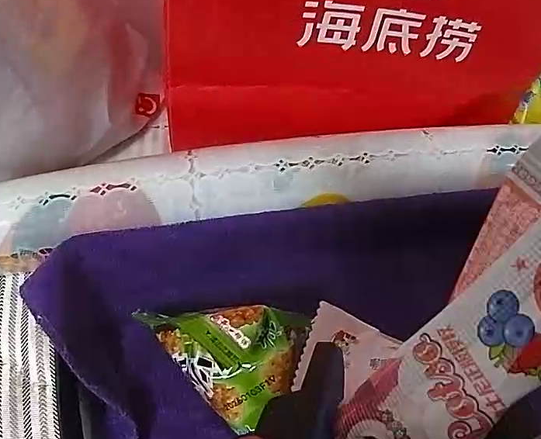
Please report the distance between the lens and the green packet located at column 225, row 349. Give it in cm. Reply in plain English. Relative to the camera, the green packet located at column 225, row 349 sits at a depth of 16.2 centimeters.
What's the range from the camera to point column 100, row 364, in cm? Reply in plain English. In camera coordinates, point column 100, row 364 has a depth of 17.7 centimeters.
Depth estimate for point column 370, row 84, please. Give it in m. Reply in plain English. Seen from the camera, point column 370, row 84 lies at a depth of 0.248 meters.
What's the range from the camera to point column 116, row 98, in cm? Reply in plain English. Point column 116, row 98 lies at roughly 25.7 centimeters from the camera.
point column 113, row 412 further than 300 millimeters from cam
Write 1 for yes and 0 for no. 0
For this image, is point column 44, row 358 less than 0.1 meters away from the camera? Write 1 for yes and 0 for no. 0
